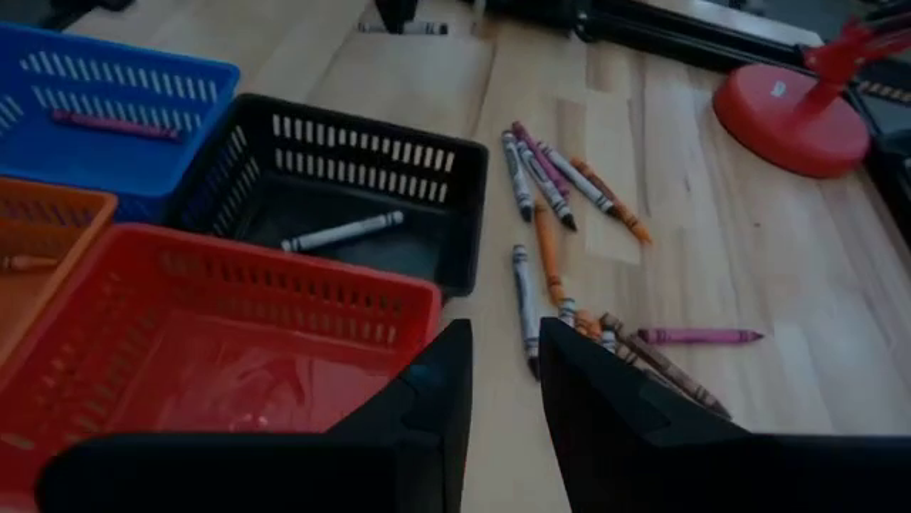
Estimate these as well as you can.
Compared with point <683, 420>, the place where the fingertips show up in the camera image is higher.
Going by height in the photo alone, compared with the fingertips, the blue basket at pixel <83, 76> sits higher.
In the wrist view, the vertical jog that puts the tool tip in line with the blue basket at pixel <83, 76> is 6 cm up.
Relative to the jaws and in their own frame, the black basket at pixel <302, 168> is 12 cm left, 0 cm up and 21 cm forward.
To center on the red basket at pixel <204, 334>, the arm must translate left.
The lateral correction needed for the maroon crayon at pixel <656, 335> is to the right.
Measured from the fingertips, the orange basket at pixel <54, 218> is 24 cm away.
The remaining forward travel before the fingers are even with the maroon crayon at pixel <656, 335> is 16 cm.
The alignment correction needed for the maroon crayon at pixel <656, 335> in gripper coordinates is 11 cm right and 9 cm down.
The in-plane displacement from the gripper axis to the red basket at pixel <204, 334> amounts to 14 cm left and 7 cm down.
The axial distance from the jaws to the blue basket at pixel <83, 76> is 21 cm.
